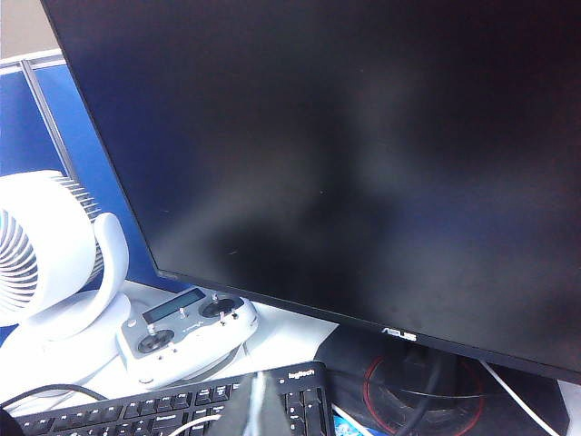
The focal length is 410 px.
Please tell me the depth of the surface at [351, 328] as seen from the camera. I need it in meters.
The surface at [351, 328] has a depth from the camera of 0.53 metres.
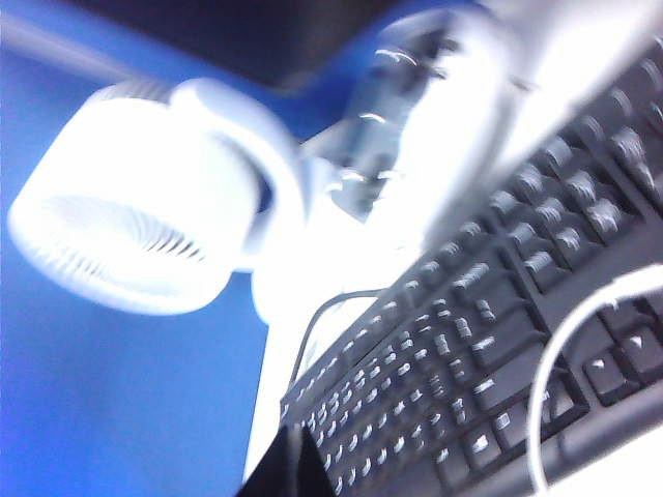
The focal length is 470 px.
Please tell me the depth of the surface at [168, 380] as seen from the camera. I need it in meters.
The surface at [168, 380] has a depth from the camera of 0.59 metres.
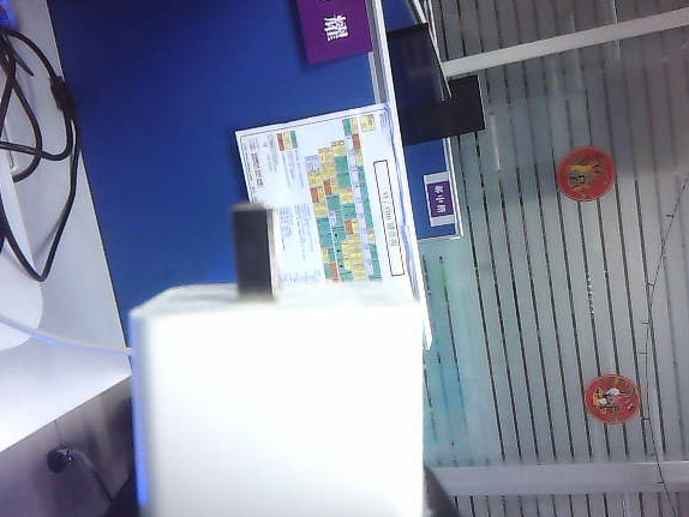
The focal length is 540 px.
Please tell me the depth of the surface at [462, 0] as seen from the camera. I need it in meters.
The surface at [462, 0] has a depth from the camera of 1.63 metres.
